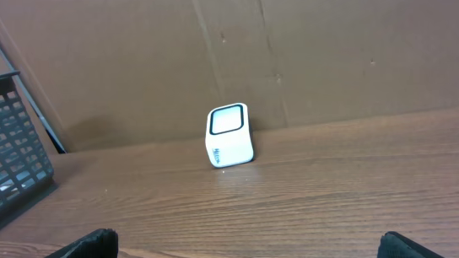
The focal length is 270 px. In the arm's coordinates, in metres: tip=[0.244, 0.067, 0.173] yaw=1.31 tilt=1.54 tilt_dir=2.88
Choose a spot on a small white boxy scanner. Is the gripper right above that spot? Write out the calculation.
Small white boxy scanner: pixel (229, 146)
Where the gripper would land: below the image
Error right in the image ≈ -0.079 m
Error up in the image ≈ 0.405 m
Image right, in the arm's axes = (cos(yaw), sin(yaw)) = (cos(1.31), sin(1.31)) = (0.258, 0.966)
Image up, in the arm's axes = (-sin(yaw), cos(yaw)) = (-0.966, 0.258)
Move = error right × image right + error up × image up = -0.079 × (0.258, 0.966) + 0.405 × (-0.966, 0.258) = (-0.412, 0.028) m
Target = tip + move = (0.244, 0.067) + (-0.412, 0.028) = (-0.168, 0.095) m
Length of the move = √((-0.412)² + 0.028²) = 0.413 m
Lined up (within 0.02 m)? 0.413 ≥ 0.02, so no
